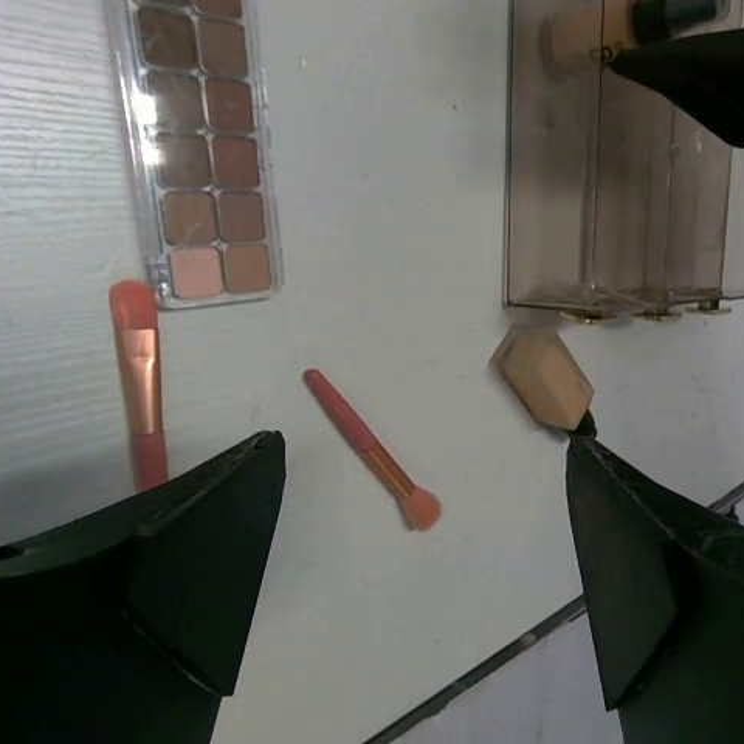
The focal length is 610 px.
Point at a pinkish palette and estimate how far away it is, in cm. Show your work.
Position in the image: (200, 148)
Edge pixels: (132, 157), (267, 138)
Apparent size = √((267 - 132)² + (157 - 138)²) = 136 px
Real size ≈ 5.4 cm
Distance = focal length · real size / apparent size = 610 · 5.4 / 136 = 24.2 cm
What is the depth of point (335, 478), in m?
0.301
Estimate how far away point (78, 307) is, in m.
0.216
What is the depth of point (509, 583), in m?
0.408
